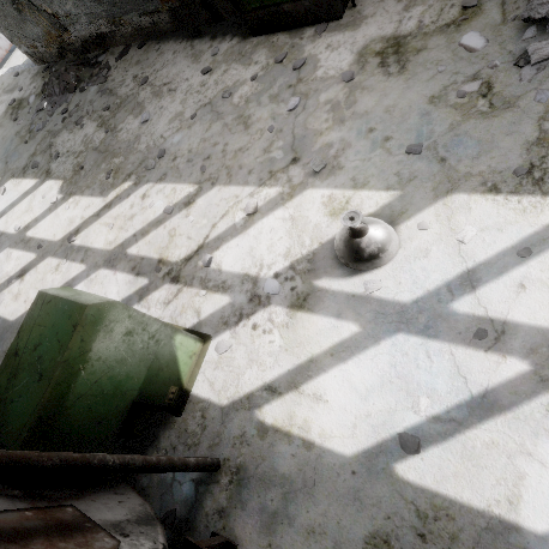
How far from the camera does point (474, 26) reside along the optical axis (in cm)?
410

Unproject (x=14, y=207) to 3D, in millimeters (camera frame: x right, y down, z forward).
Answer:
(-4566, -1123, 7332)

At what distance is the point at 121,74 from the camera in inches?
296

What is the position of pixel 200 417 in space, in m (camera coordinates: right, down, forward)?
(-0.70, 1.39, 3.62)

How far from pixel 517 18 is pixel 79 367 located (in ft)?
16.7

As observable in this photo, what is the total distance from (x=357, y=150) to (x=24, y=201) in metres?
6.10

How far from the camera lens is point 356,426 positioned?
2.90 metres

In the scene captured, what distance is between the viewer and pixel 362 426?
288 centimetres

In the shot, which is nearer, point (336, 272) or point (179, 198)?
point (336, 272)

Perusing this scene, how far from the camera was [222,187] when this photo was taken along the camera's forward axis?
16.1 feet

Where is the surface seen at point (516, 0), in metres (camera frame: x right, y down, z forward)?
(2.44, -2.72, 3.98)

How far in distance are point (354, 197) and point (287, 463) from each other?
2.58 m

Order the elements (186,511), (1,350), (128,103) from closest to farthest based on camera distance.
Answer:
(186,511), (1,350), (128,103)

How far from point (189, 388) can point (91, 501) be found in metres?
1.23

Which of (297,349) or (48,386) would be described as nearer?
(48,386)

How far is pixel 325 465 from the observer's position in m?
2.88

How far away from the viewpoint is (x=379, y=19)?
4.84 metres

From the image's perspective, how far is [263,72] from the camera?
217 inches

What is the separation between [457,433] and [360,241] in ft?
5.58

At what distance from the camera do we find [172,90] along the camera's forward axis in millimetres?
6445

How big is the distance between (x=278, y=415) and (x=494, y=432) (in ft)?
5.56

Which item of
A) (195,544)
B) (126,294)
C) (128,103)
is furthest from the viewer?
(128,103)

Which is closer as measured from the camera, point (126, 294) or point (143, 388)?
point (143, 388)
